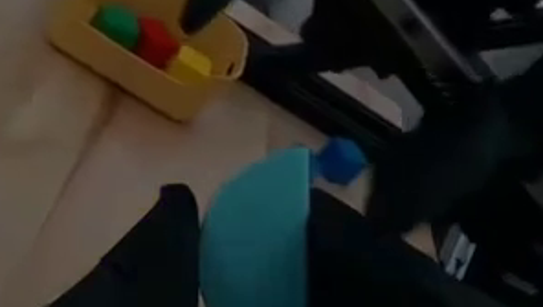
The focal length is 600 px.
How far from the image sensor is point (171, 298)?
0.067 m

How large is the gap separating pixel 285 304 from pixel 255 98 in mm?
482

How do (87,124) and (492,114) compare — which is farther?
(87,124)

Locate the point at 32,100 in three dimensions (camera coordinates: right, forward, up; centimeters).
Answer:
(-15.8, 37.5, 3.5)

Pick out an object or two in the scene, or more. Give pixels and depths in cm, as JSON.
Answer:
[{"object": "light teal half-round block", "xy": [252, 263], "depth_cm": 8.9}]

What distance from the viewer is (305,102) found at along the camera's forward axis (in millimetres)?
583

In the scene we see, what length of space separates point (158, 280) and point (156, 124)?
0.381 m

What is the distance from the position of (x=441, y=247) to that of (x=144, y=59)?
12.83 inches

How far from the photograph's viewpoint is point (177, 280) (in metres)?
0.071

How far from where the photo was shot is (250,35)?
22.90 inches

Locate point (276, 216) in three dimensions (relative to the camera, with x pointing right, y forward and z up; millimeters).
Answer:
(0, 91, -9)

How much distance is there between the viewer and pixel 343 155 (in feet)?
1.743

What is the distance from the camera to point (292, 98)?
58.1 centimetres

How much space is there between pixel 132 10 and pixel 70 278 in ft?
0.853

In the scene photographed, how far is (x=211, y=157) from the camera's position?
45.9cm

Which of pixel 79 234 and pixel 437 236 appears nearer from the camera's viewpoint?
pixel 79 234

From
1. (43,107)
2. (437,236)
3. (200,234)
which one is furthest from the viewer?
(437,236)

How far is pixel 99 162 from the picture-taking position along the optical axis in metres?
0.376
